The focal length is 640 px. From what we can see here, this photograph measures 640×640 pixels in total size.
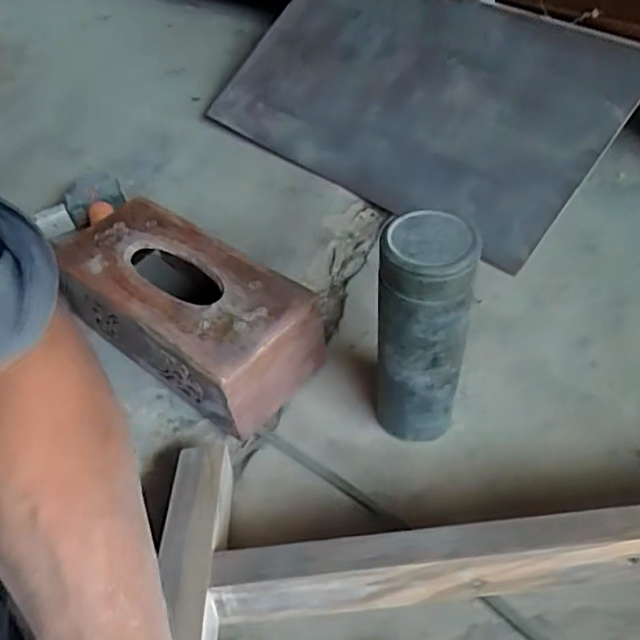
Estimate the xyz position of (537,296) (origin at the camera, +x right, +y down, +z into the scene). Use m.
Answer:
(0.233, -0.025, 0.683)

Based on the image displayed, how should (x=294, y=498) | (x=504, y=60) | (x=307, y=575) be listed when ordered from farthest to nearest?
(x=504, y=60)
(x=294, y=498)
(x=307, y=575)

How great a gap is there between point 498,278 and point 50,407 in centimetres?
51.8

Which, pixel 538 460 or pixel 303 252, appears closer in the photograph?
pixel 538 460

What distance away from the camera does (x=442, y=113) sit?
0.817 meters

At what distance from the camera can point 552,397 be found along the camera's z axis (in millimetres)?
608

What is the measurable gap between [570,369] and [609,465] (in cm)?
10.7

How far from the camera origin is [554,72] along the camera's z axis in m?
0.802

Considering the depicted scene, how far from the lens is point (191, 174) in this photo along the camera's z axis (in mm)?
916

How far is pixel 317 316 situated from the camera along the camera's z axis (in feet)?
1.956

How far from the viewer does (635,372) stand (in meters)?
0.619

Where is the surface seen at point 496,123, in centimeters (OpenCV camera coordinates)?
(21.6, -24.0, 77.9)

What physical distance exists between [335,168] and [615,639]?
616mm

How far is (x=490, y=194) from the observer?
759 millimetres

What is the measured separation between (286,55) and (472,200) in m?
0.427

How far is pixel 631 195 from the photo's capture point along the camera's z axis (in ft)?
2.639

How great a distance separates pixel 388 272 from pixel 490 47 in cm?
55.5

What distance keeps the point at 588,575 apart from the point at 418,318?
0.701 feet

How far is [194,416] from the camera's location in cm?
61.4

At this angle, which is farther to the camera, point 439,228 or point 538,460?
point 538,460

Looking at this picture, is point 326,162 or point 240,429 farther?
point 326,162

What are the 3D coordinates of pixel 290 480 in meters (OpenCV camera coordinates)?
(-0.026, 0.141, 0.560)

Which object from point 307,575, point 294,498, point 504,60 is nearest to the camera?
point 307,575
